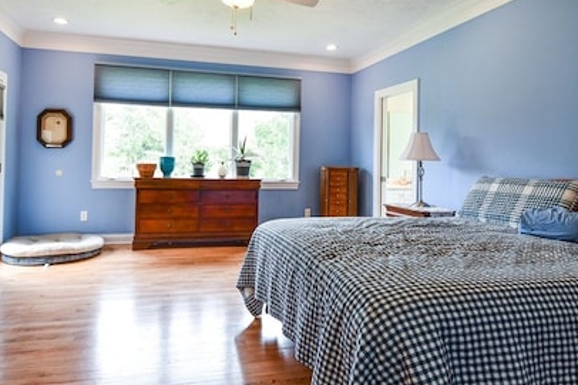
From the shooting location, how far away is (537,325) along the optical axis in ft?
4.55

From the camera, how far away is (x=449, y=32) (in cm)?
396

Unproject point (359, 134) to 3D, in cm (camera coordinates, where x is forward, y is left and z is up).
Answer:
(585, -97, 81)

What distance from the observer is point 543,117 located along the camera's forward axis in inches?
121

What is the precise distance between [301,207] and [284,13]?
2.82 meters

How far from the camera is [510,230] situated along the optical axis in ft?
8.74

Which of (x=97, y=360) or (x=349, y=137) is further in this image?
(x=349, y=137)

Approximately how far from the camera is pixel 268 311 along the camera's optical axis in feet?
8.28

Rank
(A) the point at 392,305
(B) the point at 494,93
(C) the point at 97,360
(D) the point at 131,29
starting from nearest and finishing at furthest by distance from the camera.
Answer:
(A) the point at 392,305, (C) the point at 97,360, (B) the point at 494,93, (D) the point at 131,29

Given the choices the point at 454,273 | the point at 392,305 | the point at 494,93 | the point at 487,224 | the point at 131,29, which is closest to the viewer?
the point at 392,305

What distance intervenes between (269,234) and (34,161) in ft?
12.3

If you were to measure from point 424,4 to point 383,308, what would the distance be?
3.35 m

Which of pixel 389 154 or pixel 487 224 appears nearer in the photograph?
pixel 487 224

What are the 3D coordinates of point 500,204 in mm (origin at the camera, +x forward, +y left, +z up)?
(3011, -1455, -73)

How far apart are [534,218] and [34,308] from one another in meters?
3.28

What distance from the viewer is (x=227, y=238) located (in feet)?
17.1

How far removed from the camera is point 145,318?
9.38ft

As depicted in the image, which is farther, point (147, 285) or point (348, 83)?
point (348, 83)

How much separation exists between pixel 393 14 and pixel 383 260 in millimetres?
3084

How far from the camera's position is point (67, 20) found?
4.25m

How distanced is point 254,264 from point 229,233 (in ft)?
7.92

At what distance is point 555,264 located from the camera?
1.74 metres

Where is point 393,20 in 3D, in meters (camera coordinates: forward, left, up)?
(4.20, -1.06, 1.75)
